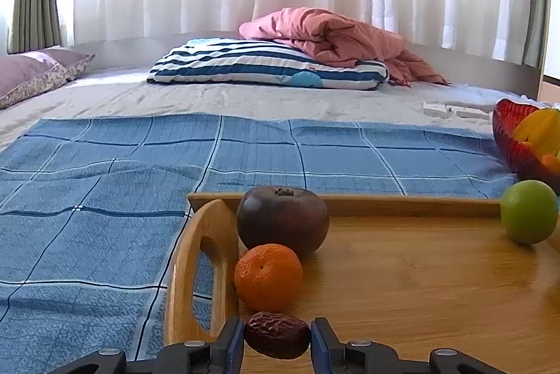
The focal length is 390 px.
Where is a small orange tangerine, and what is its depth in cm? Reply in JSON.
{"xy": [269, 276], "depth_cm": 21.0}
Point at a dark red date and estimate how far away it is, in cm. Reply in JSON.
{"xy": [277, 340], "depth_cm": 13.8}
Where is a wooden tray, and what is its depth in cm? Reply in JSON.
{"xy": [438, 300], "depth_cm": 23.8}
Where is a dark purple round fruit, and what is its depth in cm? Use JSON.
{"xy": [283, 220], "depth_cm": 24.8}
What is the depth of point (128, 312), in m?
0.22
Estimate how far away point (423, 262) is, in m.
0.28
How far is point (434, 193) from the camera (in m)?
0.41
